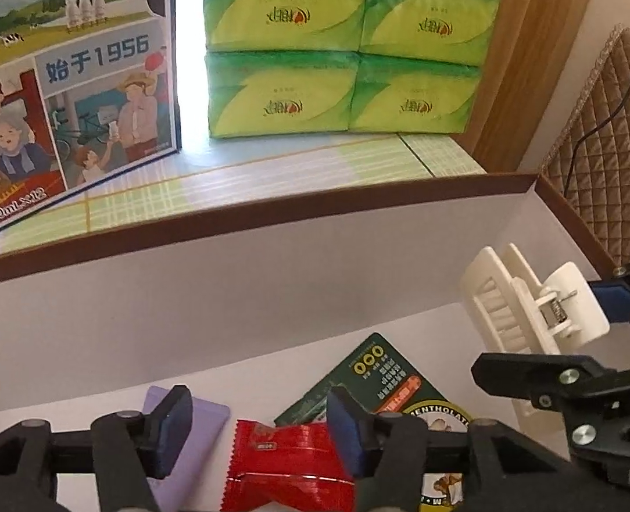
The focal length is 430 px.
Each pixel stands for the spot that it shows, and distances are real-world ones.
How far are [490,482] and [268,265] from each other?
13.0cm

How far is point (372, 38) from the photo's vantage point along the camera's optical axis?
0.34 meters

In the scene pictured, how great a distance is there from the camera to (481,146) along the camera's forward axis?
734 millimetres

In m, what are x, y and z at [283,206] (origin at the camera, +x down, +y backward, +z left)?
(-0.019, -0.160, 0.011)

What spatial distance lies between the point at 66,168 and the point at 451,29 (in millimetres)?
344

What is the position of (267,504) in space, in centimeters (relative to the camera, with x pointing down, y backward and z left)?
(11.5, -17.7, 1.9)

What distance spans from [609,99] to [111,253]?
76.6cm

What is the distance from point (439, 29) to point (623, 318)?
29.5 centimetres

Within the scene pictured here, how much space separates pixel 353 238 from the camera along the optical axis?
187mm

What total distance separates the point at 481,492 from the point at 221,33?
0.34 m

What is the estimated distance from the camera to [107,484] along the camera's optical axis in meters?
0.06

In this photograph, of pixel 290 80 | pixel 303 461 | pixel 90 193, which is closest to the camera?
pixel 303 461

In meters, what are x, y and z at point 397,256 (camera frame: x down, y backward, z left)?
(0.000, -0.212, -0.041)

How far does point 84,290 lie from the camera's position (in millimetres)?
146

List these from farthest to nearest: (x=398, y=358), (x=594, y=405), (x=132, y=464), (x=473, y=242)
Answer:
(x=398, y=358) > (x=473, y=242) > (x=594, y=405) > (x=132, y=464)

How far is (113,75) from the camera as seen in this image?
26.1 cm

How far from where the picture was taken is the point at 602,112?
0.59 m

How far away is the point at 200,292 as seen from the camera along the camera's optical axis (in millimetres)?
175

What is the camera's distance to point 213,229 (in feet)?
0.50

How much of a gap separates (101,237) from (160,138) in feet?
0.72

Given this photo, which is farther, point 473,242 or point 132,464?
point 473,242

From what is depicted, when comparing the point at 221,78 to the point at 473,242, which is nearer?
the point at 473,242
